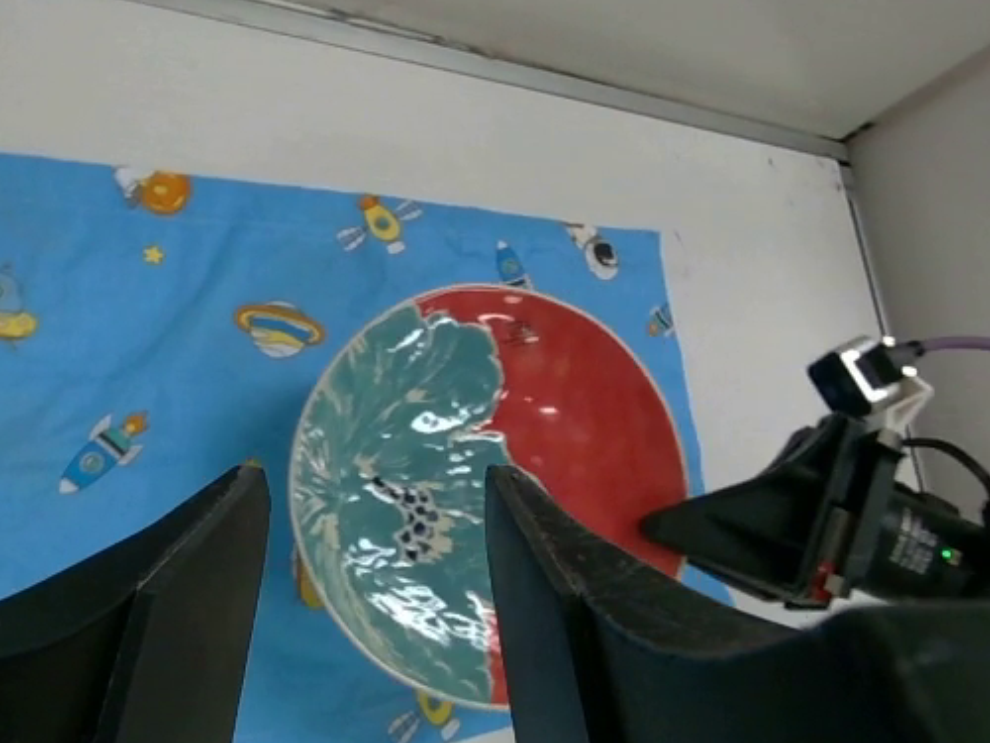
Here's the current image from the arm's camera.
<question>How far is it from the fingertips to the plate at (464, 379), in centimetres? Round it.</question>
<answer>about 26 cm</answer>
